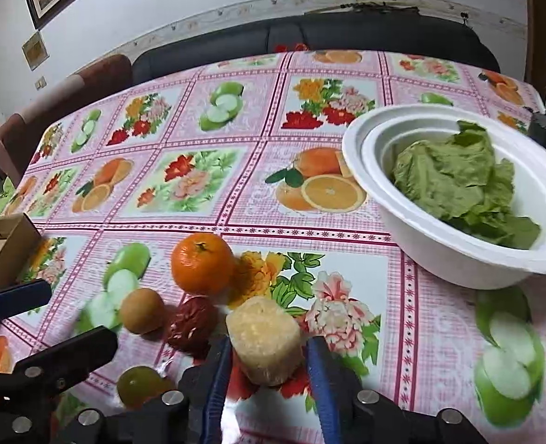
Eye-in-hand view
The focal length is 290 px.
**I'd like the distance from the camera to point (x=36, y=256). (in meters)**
0.232 m

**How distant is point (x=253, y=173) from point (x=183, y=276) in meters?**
0.121 m

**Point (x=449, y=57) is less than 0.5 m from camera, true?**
nope

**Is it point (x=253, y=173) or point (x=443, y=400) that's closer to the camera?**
point (x=443, y=400)

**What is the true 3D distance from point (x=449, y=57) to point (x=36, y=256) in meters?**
1.467 m

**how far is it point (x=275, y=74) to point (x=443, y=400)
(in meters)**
0.361 m

